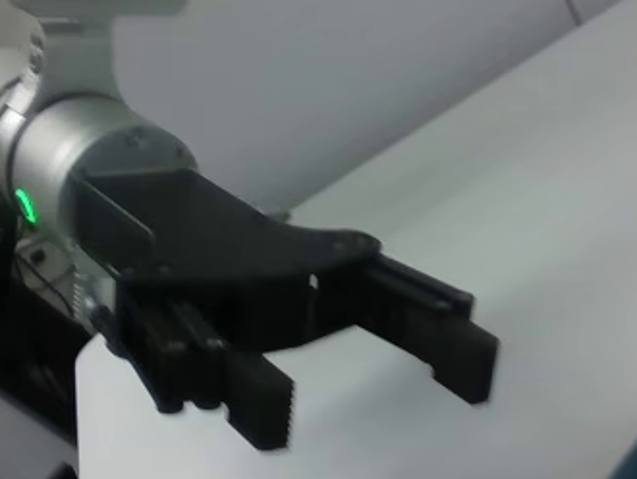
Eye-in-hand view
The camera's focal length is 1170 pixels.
How far off is the white table located at (574, 306) from the point at (425, 253), in mm?
134 mm.

The white table located at (574, 306) vs the point at (414, 207), which is nearer the lens?
The white table located at (574, 306).

Taking 350 mm as the threshold, is the point at (437, 194) beyond it from the camera? Return a boolean.
True

how far away is the point at (437, 194) from the point at (26, 342)
Measure in mm.
1181 mm.

How far does the point at (286, 145) lie from the point of view of this shot, in mm?
837 mm.

